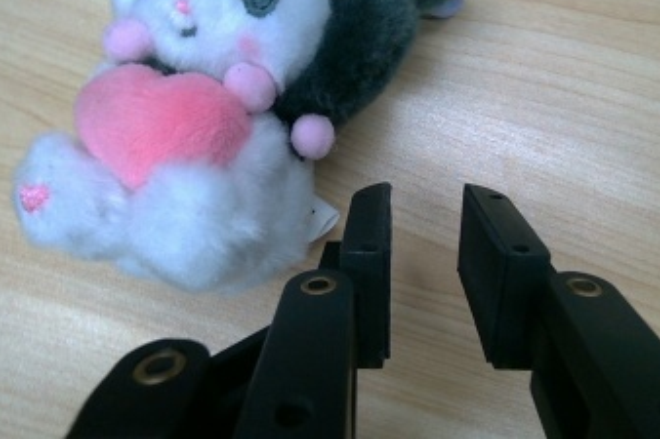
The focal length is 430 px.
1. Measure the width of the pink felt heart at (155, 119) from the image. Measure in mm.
29
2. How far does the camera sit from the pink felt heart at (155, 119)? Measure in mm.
76
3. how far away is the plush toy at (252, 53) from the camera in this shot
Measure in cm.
8
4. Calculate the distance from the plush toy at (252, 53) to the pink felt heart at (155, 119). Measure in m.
0.02
